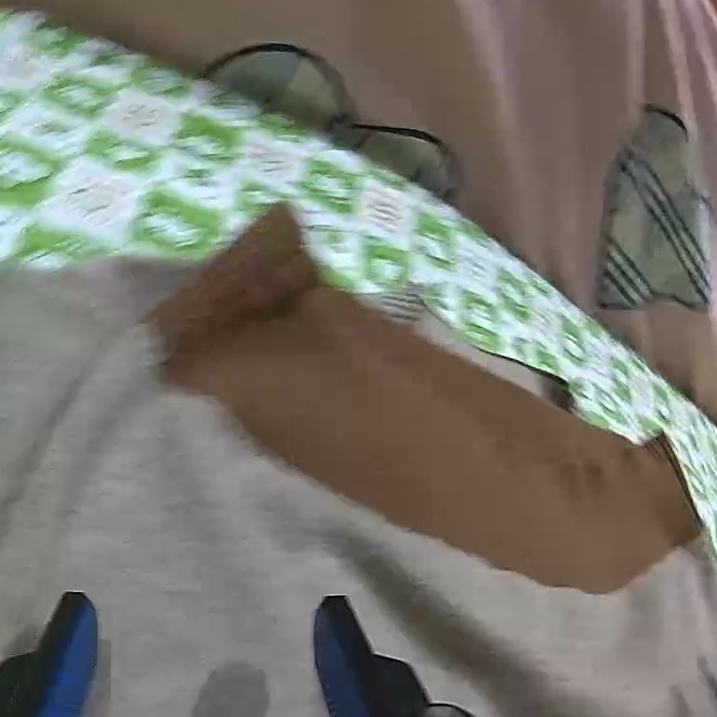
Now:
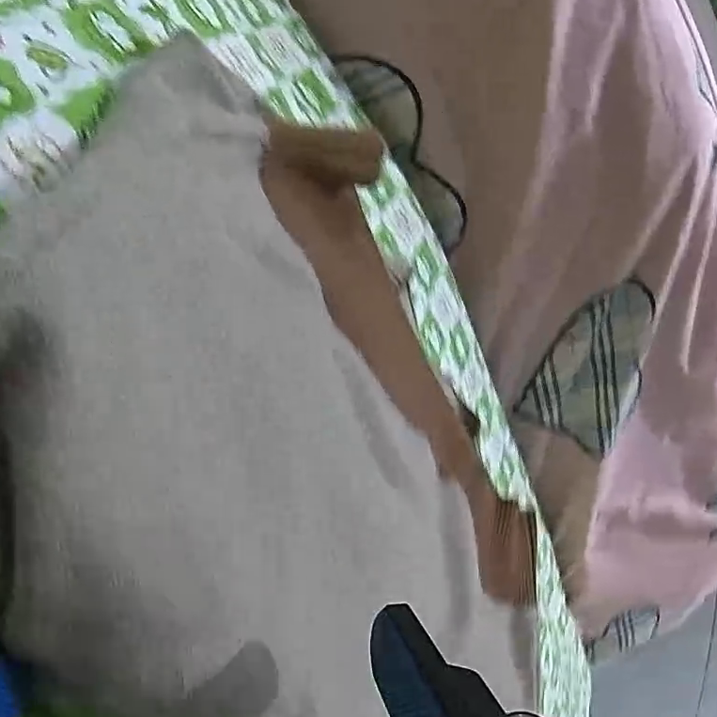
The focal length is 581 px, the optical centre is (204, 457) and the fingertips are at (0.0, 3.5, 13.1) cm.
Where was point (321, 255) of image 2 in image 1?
[294, 396]
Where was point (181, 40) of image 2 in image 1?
out of view
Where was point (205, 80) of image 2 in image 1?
[51, 310]
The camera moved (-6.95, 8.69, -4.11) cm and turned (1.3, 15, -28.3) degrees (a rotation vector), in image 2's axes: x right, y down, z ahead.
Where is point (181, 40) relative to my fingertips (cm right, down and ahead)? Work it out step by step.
In image 1: out of view, so can't triangulate
Depth ≈ 21.1 cm
Right of the camera ≈ -1.0 cm
Down from the camera ≈ -18.6 cm
From the fingertips = (right, down, depth) − fingertips = (-1.0, -18.6, 21.1) − (0.0, 3.5, 13.1) = (-1.0, -22.1, 8.0) cm
Between the fingers? no
